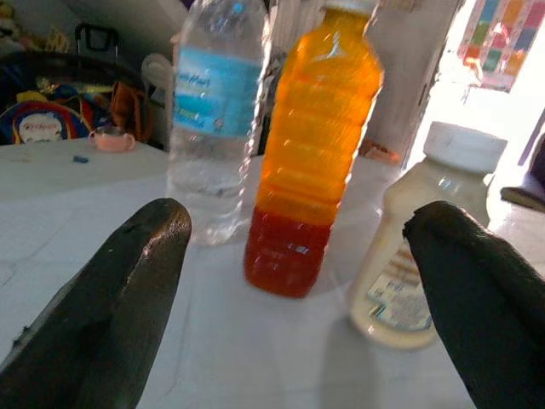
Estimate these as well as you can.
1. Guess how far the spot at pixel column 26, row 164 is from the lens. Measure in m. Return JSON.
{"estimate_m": 1.013}
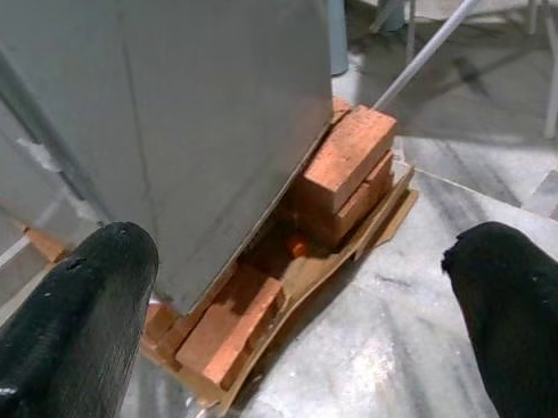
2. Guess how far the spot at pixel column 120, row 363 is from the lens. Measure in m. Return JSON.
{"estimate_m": 0.081}
